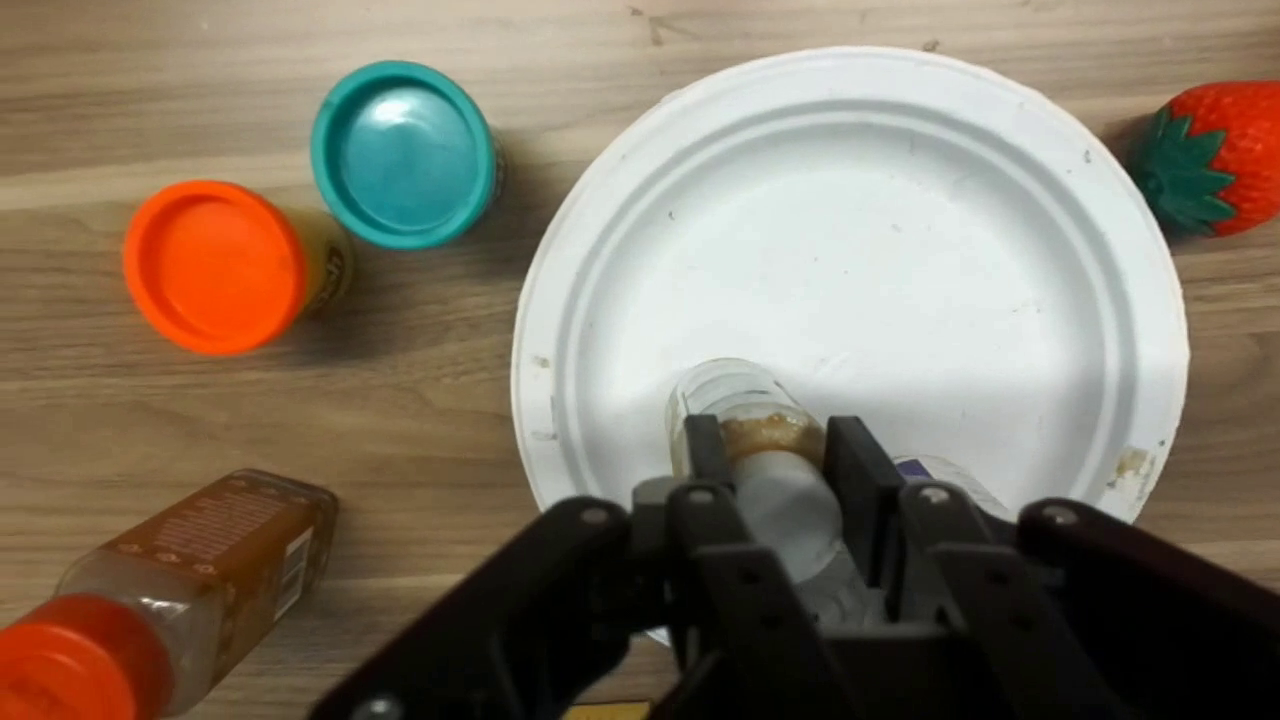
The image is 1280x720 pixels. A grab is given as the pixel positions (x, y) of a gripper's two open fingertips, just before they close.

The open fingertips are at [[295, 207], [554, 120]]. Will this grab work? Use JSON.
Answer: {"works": false, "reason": "blocked"}

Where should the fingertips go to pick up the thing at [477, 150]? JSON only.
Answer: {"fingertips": [[421, 278], [453, 43]]}

